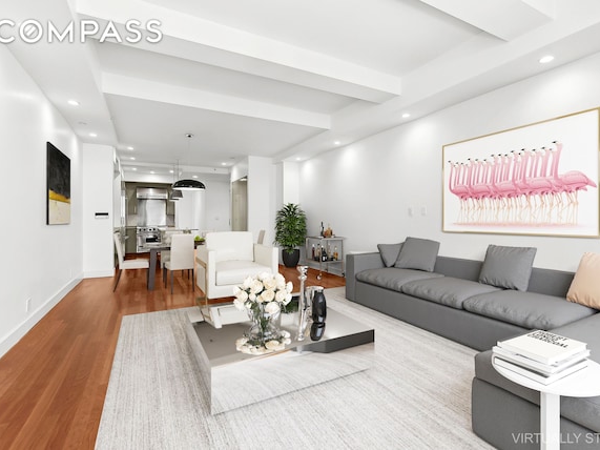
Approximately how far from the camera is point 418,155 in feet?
14.8

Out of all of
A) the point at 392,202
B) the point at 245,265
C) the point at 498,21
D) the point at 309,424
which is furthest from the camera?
the point at 392,202

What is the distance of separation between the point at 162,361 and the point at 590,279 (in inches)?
136

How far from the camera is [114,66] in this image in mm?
3825

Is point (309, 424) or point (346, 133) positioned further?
point (346, 133)

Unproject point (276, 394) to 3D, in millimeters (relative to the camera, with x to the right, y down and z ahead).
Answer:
(-143, 1067, 1955)

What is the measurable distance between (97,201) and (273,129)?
3.75 m

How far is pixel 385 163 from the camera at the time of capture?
5131 millimetres

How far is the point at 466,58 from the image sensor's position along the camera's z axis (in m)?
3.26

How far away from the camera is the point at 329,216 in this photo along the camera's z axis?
22.0 feet

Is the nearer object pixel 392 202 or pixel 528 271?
pixel 528 271

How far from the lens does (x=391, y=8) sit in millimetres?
2753

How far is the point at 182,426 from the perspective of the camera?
173cm

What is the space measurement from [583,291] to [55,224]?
18.7 ft

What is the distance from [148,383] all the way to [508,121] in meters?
4.19

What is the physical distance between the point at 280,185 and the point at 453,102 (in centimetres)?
483

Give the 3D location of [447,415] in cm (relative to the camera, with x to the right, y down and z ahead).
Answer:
(86, 111, 178)

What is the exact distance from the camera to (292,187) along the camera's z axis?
25.8 ft

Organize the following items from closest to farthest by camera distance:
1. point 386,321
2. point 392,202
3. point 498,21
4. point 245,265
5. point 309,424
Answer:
point 309,424, point 498,21, point 386,321, point 245,265, point 392,202

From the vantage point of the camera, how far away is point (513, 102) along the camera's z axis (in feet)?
10.8

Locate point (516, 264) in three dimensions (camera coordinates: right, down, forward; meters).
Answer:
(2.10, 0.38, 2.93)

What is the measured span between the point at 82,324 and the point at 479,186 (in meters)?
4.73

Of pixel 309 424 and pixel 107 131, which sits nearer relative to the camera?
pixel 309 424
